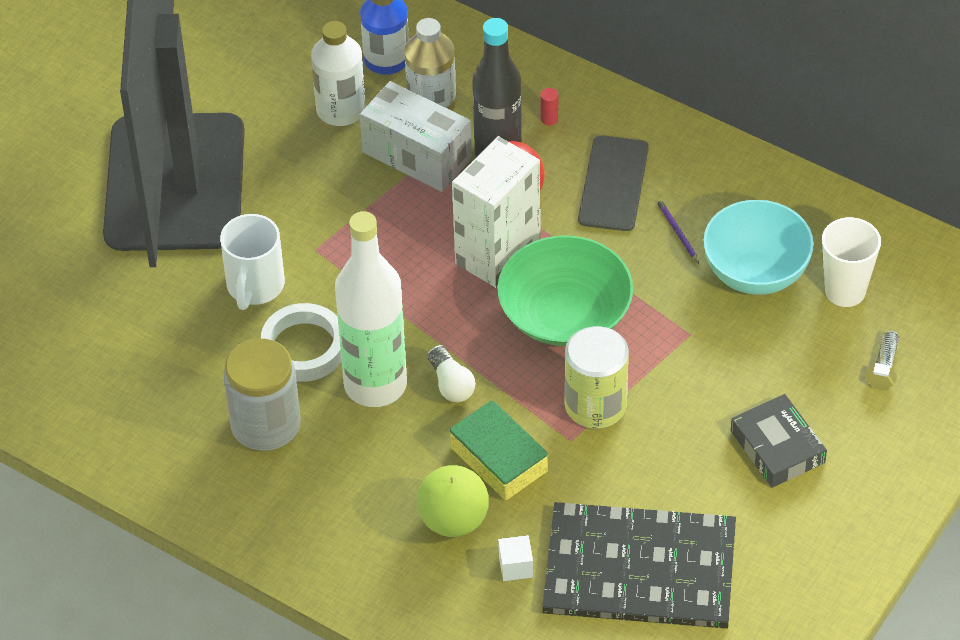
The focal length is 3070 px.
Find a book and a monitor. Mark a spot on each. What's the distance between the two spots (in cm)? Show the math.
Book: pixel (640, 565), depth ≈ 349.7 cm
Monitor: pixel (188, 147), depth ≈ 378.1 cm
Offset across the image ≈ 73.2 cm
Depth offset = 378.1 - 349.7 = 28.4 cm
Straight-line distance = √(offset across the image² + depth offset²) = √(73.2² + 28.4²) = 78.5 cm
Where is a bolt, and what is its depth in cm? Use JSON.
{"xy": [884, 363], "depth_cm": 365.3}
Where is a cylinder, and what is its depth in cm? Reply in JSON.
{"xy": [549, 106], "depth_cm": 389.6}
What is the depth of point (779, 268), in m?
3.77
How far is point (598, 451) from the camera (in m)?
3.61
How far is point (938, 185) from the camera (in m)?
4.01
